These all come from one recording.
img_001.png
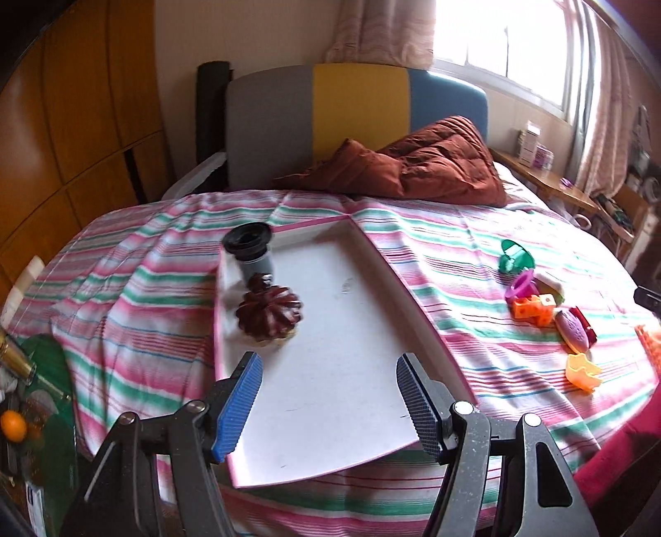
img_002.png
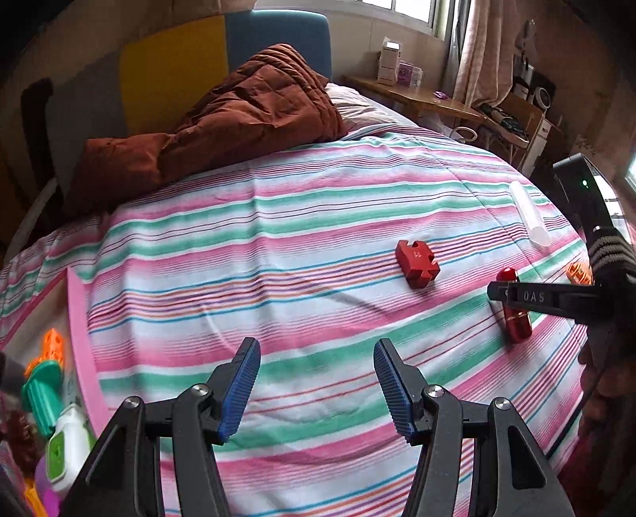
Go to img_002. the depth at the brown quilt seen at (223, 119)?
26.8 cm
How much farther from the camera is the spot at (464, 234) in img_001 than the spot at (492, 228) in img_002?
12.5 cm
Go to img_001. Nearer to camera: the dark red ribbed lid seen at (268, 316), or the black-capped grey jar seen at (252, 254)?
the dark red ribbed lid
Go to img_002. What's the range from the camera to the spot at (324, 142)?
37.5 cm
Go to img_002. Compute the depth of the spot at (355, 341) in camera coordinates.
17.2 cm
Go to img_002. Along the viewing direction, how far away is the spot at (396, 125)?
41.6 cm
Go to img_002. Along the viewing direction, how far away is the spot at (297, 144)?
34.0 cm
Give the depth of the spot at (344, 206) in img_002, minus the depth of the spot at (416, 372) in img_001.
17.1 cm
